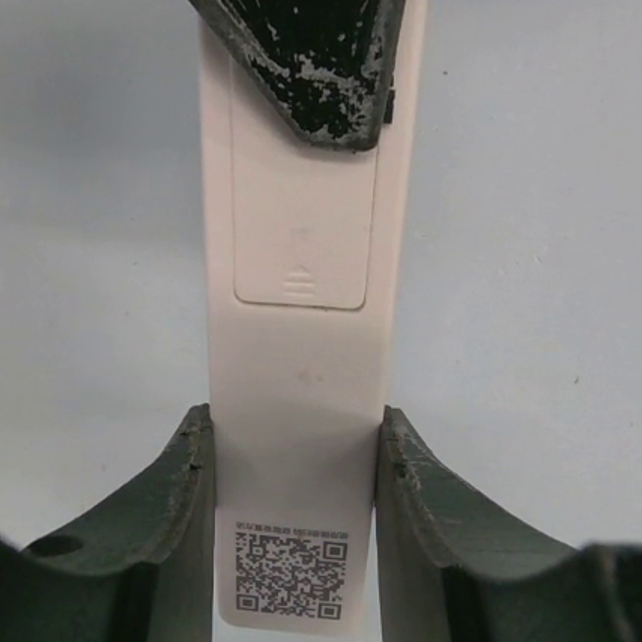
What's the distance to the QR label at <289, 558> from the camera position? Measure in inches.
It's roughly 5.7 inches from the lens.
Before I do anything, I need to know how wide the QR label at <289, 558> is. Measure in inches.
Around 1.0 inches across.
